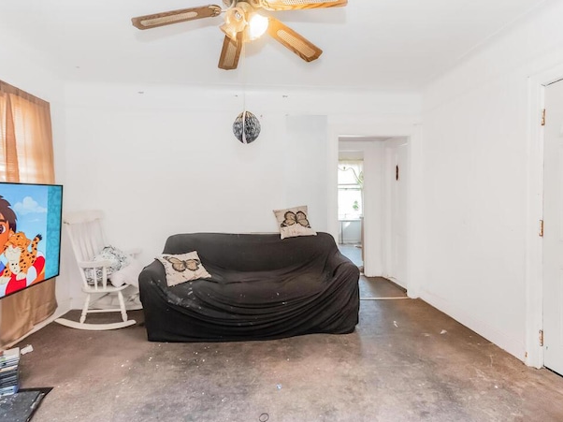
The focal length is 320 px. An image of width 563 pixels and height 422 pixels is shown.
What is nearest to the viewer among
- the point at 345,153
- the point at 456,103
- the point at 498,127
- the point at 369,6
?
the point at 369,6

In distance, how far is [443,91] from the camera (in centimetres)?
331

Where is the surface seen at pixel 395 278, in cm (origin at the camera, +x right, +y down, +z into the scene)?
(157, 93, 439)

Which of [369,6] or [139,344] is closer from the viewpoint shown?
[369,6]

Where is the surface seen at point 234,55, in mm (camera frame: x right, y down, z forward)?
(-315, -1039, 2118)

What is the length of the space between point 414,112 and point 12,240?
4016mm

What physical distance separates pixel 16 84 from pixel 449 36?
11.9ft

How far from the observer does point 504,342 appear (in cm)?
250

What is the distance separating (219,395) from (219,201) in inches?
86.1

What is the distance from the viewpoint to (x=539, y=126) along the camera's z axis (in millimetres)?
2195

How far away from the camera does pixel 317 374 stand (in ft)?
7.15

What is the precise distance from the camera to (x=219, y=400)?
1.93 meters

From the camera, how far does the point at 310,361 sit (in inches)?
92.8

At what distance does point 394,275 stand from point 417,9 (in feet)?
10.7

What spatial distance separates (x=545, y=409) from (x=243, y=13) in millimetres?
2695

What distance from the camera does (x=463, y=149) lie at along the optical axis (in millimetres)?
3009

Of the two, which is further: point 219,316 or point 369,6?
point 219,316

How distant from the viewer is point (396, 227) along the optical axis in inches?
168

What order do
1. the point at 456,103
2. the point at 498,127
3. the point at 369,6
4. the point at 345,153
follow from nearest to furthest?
the point at 369,6
the point at 498,127
the point at 456,103
the point at 345,153

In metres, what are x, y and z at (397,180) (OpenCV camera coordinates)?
(1.54, -0.41, 4.18)

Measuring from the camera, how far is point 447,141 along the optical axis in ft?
10.7

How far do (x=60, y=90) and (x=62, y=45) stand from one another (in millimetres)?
929

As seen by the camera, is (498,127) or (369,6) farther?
(498,127)
